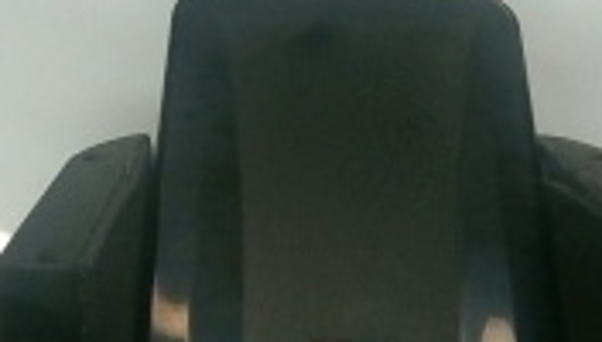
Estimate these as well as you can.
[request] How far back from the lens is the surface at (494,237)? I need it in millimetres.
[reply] I'd say 84 millimetres.
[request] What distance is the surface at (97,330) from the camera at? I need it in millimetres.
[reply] Roughly 70 millimetres from the viewpoint.
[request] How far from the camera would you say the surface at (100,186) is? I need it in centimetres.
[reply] Close to 8.5 centimetres.
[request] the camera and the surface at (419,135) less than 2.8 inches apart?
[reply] no
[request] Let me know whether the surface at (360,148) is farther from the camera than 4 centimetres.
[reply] yes
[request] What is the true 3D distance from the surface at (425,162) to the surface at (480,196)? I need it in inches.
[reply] Somewhere around 0.3 inches.
